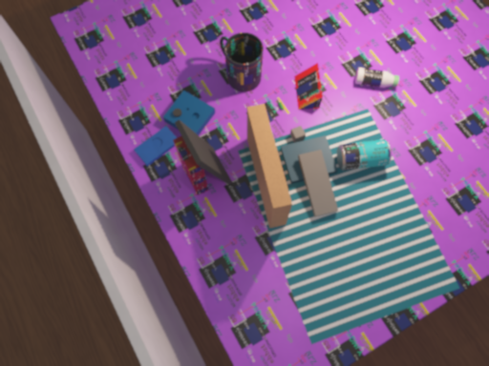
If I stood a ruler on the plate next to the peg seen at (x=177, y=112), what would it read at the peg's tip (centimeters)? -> ~0.7 centimeters
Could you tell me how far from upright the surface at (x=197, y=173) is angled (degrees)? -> ~0°
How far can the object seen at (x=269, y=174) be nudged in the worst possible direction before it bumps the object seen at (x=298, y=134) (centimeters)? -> ~7.3 centimeters
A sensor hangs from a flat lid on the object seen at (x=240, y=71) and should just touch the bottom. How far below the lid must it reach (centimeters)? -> ~12.6 centimeters
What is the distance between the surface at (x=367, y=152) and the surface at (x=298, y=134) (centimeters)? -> ~17.9 centimeters
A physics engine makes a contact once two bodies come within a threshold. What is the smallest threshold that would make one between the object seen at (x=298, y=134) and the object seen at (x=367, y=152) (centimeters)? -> ~8.7 centimeters
